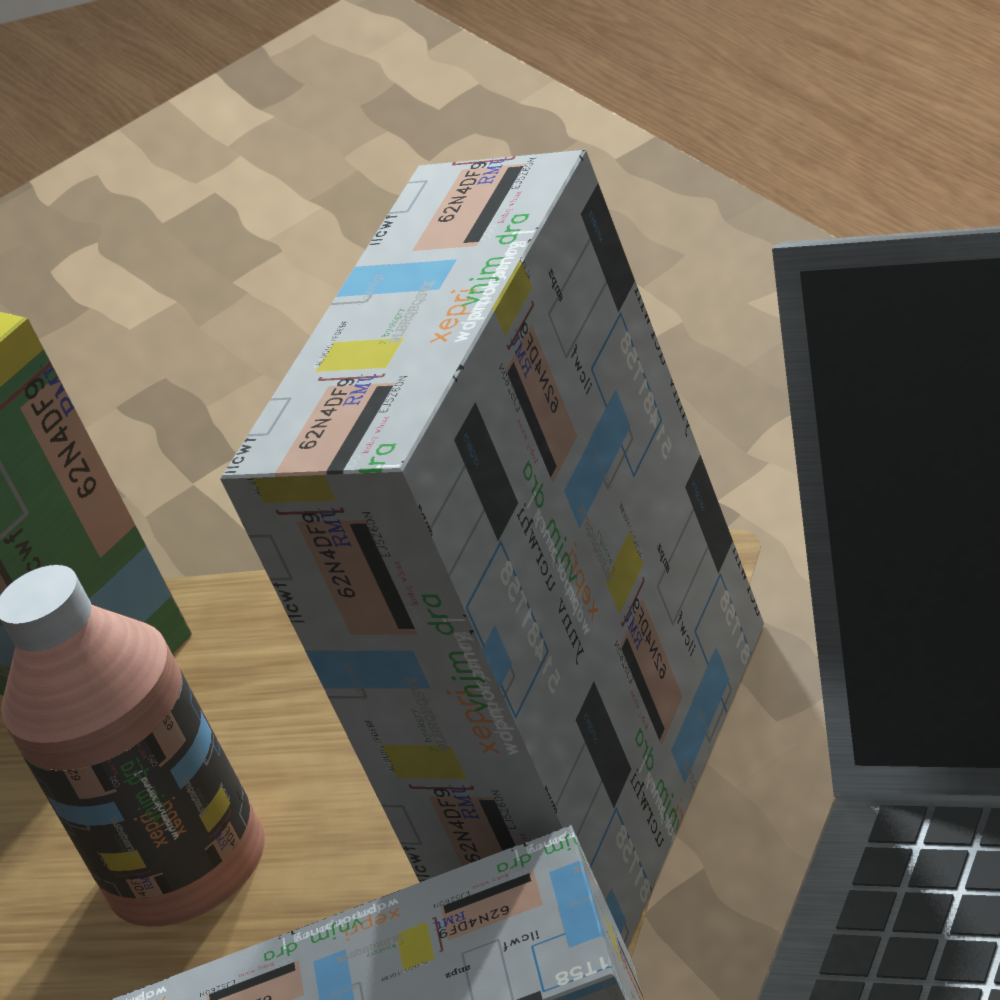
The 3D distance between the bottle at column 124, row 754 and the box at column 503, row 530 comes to 189 mm.
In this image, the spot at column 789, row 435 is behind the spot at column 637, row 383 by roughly 176 mm.
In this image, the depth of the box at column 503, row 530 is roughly 931 mm.
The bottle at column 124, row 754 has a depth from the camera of 1043 mm.
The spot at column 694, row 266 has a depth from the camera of 1317 mm.
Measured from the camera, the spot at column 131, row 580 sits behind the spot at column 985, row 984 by 277 mm.
